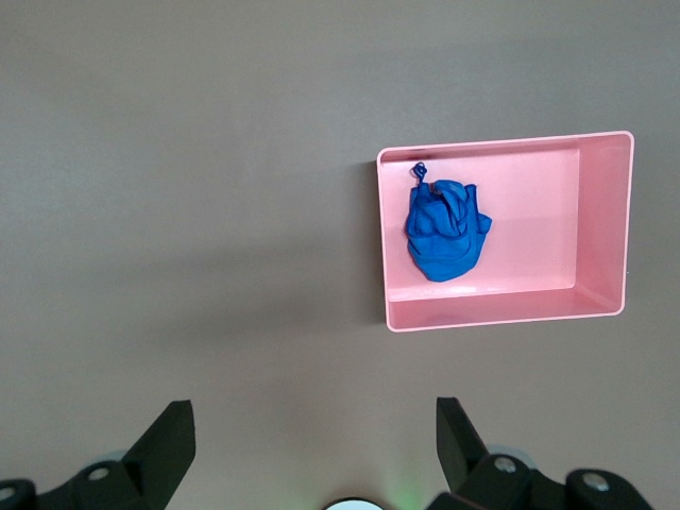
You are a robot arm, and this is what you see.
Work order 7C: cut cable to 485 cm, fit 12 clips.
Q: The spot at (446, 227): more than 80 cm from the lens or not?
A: no
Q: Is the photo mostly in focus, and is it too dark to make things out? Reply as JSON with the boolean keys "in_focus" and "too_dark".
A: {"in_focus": true, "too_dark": false}
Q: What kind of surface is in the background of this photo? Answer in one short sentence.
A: It is a plain, smooth grey surface.
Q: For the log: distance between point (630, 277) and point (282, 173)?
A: around 56.7 cm
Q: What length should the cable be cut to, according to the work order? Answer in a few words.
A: 485 cm
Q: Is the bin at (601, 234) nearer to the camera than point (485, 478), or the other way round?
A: point (485, 478)
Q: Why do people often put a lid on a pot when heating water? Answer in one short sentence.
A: A lid keeps the heat in, so the water boils sooner.
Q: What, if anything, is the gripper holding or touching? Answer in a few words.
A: Nothing, the gripper is empty
